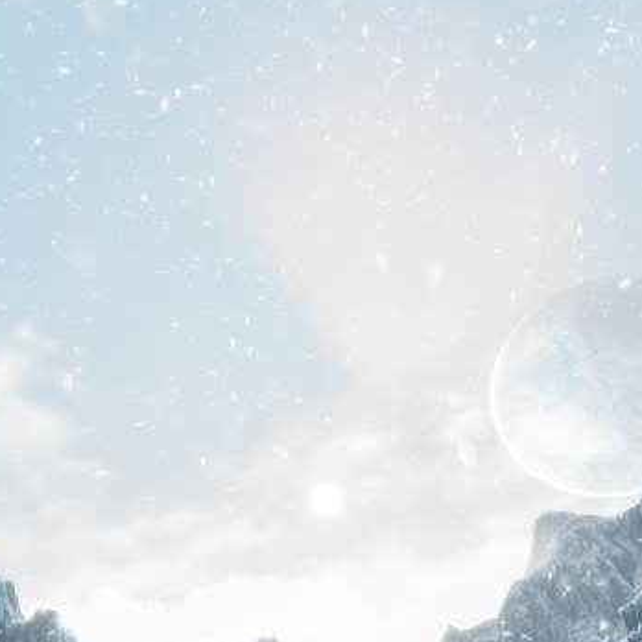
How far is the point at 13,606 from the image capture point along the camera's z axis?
43.9 meters

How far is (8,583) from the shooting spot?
44.9 metres

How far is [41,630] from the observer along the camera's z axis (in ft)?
98.8

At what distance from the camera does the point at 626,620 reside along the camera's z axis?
4185 centimetres

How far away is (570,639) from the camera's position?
235 ft

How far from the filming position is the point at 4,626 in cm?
3146
